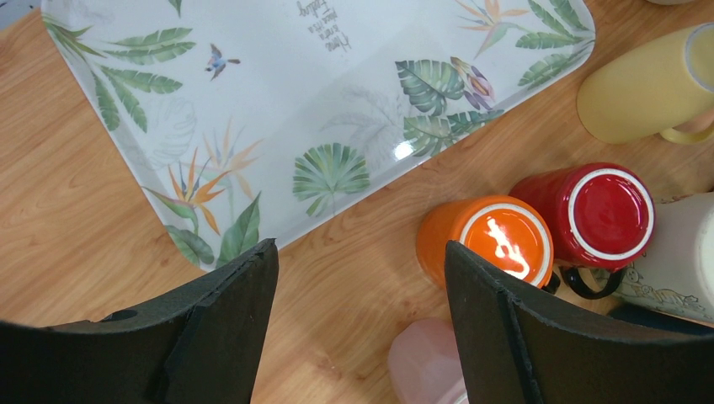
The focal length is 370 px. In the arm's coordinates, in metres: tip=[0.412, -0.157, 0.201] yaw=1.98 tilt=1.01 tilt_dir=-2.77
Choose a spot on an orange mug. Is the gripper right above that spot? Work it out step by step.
Orange mug: at (492, 223)
Going straight down, the gripper lands at: (348, 249)
Error right in the image ≈ 0.102 m
Error up in the image ≈ 0.019 m
Image right, in the arm's axes = (cos(yaw), sin(yaw)) = (cos(1.98), sin(1.98)) = (-0.398, 0.917)
Image up, in the arm's axes = (-sin(yaw), cos(yaw)) = (-0.917, -0.398)
Move = error right × image right + error up × image up = 0.102 × (-0.398, 0.917) + 0.019 × (-0.917, -0.398) = (-0.058, 0.086) m
New position = tip + move = (0.412, -0.157) + (-0.058, 0.086) = (0.354, -0.071) m
Distance to move = √((-0.058)² + 0.086²) = 0.104 m
Lined up (within 0.02 m)? 0.104 ≥ 0.02, so no
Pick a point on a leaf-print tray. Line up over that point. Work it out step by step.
Leaf-print tray: at (274, 104)
Going straight down, the gripper lands at: (348, 249)
Error right in the image ≈ -0.071 m
Error up in the image ≈ 0.131 m
Image right, in the arm's axes = (cos(yaw), sin(yaw)) = (cos(1.98), sin(1.98)) = (-0.398, 0.917)
Image up, in the arm's axes = (-sin(yaw), cos(yaw)) = (-0.917, -0.398)
Move = error right × image right + error up × image up = -0.071 × (-0.398, 0.917) + 0.131 × (-0.917, -0.398) = (-0.092, -0.117) m
New position = tip + move = (0.412, -0.157) + (-0.092, -0.117) = (0.320, -0.274) m
Distance to move = √((-0.092)² + (-0.117)²) = 0.149 m
Lined up already (within 0.02 m)? 0.149 ≥ 0.02, so no
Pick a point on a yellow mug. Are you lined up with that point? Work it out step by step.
Yellow mug: at (646, 96)
Going straight down, the gripper lands at: (348, 249)
Error right in the image ≈ 0.246 m
Error up in the image ≈ 0.129 m
Image right, in the arm's axes = (cos(yaw), sin(yaw)) = (cos(1.98), sin(1.98)) = (-0.398, 0.917)
Image up, in the arm's axes = (-sin(yaw), cos(yaw)) = (-0.917, -0.398)
Move = error right × image right + error up × image up = 0.246 × (-0.398, 0.917) + 0.129 × (-0.917, -0.398) = (-0.216, 0.174) m
New position = tip + move = (0.412, -0.157) + (-0.216, 0.174) = (0.196, 0.017) m
Distance to move = √((-0.216)² + 0.174²) = 0.277 m
Lined up (within 0.02 m)? 0.277 ≥ 0.02, so no
